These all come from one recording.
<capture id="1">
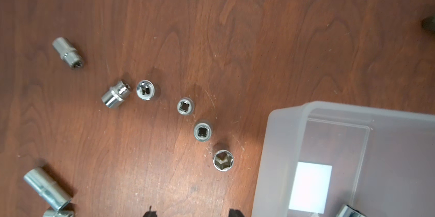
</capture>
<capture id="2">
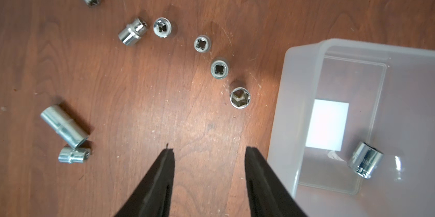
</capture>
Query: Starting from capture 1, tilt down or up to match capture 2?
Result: down
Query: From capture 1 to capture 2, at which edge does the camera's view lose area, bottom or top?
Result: top
